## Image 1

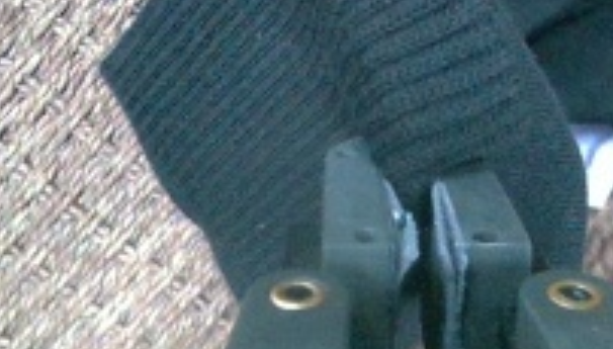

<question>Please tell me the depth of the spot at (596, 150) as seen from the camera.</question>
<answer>Approximately 7.9 inches</answer>
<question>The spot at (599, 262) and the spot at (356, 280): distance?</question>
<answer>Approximately 4.9 inches</answer>
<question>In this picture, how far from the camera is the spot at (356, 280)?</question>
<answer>Approximately 3.2 inches</answer>
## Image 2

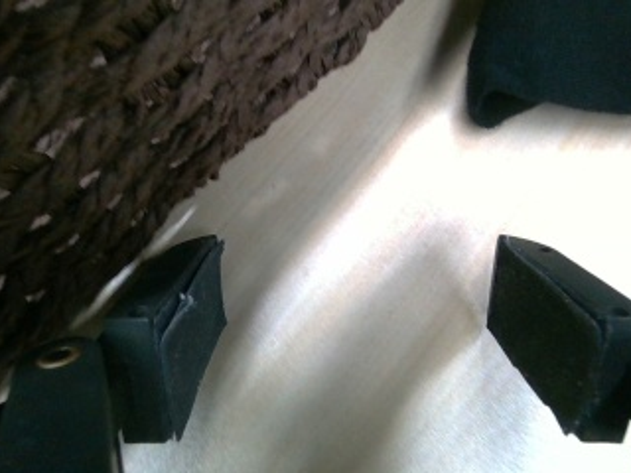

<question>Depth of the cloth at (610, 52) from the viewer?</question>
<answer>Approximately 4.7 inches</answer>
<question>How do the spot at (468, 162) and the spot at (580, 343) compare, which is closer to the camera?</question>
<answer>The spot at (580, 343)</answer>
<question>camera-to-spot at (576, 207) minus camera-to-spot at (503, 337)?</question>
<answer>Approximately 1.1 inches</answer>
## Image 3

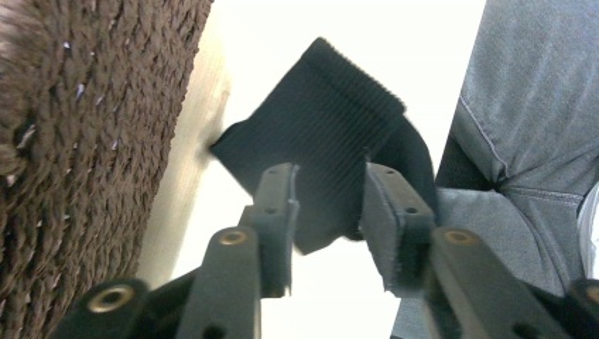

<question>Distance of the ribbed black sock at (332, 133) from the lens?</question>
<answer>Approximately 7.4 inches</answer>
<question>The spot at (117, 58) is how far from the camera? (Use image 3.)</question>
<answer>Approximately 3.9 inches</answer>
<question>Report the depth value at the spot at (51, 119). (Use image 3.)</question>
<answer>Approximately 3.1 inches</answer>
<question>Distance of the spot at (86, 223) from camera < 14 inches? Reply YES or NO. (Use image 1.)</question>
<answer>YES</answer>
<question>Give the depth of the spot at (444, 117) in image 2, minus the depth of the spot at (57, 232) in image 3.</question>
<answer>1.1 inches</answer>
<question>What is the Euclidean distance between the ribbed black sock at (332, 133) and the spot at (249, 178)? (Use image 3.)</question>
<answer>Approximately 2.3 inches</answer>
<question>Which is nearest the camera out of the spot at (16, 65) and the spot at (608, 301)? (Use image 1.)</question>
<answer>The spot at (608, 301)</answer>
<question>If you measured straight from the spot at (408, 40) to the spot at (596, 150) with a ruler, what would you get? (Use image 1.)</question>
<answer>Approximately 4.8 inches</answer>
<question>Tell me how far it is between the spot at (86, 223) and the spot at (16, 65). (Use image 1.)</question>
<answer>Approximately 2.5 inches</answer>
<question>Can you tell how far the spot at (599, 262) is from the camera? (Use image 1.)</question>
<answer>Approximately 7.0 inches</answer>
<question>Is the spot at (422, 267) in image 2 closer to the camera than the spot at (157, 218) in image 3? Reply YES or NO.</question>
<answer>YES</answer>
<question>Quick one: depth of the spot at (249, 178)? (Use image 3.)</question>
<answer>Approximately 7.3 inches</answer>
